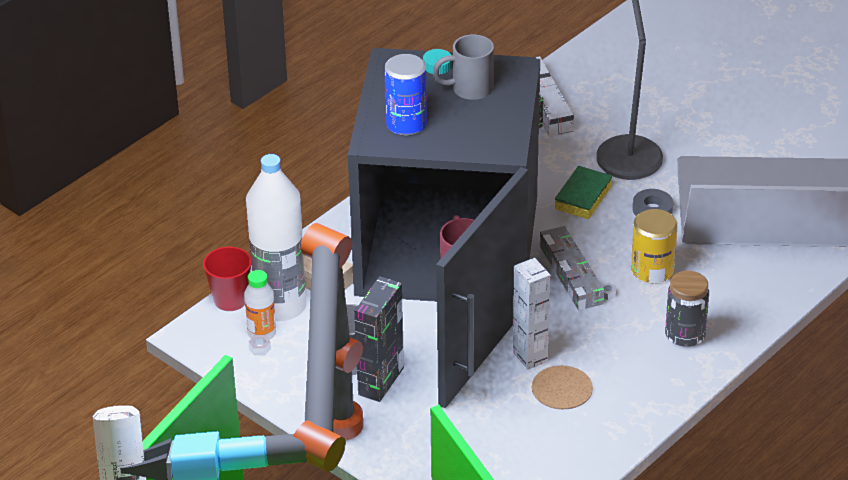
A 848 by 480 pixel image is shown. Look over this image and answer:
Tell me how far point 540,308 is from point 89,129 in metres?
1.753

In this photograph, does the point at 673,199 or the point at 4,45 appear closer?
the point at 673,199

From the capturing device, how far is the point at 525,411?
378.1 centimetres

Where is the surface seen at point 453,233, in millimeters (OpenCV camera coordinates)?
(50, -11, 4002)

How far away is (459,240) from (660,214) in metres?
0.489

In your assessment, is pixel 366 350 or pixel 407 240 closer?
pixel 366 350

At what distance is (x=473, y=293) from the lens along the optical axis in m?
3.727

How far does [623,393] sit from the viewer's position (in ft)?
12.496

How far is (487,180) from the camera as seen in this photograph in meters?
4.171

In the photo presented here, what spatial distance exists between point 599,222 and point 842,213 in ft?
1.420

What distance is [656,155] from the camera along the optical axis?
424.3cm

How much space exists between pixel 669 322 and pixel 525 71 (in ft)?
1.597

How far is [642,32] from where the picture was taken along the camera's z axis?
401.7 centimetres

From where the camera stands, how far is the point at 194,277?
16.458 feet

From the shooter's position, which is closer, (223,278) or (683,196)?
(223,278)

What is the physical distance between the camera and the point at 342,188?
17.176 feet

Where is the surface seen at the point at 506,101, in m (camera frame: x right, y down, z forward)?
(0.136, -0.229, 3.896)
